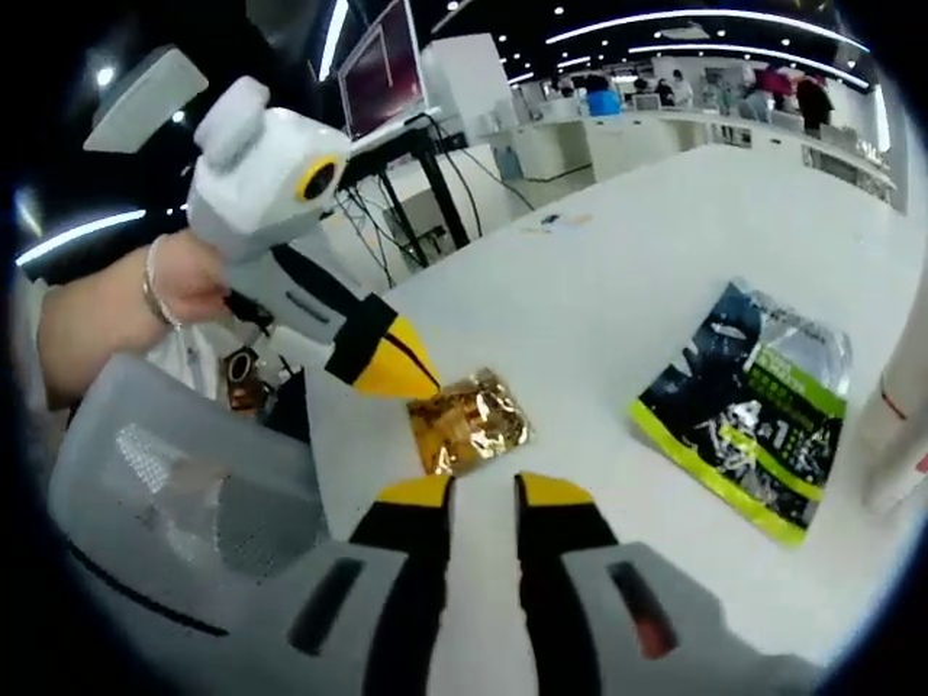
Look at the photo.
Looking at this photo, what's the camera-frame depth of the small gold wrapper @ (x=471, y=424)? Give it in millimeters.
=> 166
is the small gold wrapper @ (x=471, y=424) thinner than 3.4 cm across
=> no
